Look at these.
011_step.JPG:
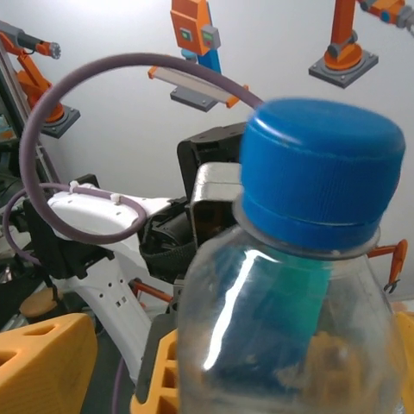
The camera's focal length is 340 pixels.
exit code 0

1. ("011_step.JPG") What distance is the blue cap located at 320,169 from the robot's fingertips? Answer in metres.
0.056
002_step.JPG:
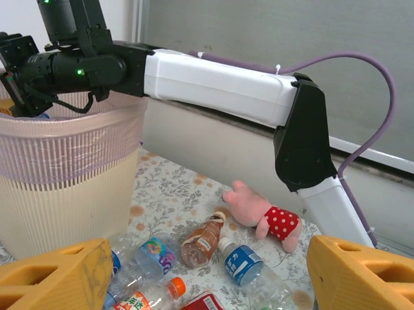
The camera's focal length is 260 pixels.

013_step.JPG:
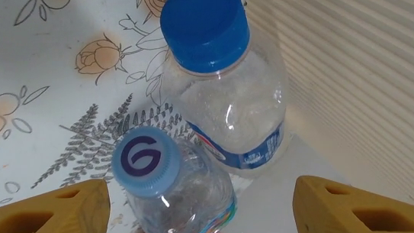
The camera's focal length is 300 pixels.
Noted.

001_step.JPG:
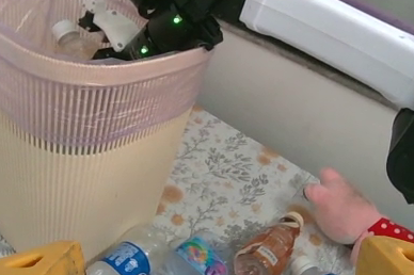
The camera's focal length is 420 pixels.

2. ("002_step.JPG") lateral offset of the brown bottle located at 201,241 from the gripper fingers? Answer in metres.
left by 0.009
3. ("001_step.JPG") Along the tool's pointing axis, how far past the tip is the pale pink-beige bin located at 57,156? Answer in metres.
0.270
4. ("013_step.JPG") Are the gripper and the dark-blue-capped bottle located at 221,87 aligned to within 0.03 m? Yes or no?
Yes.
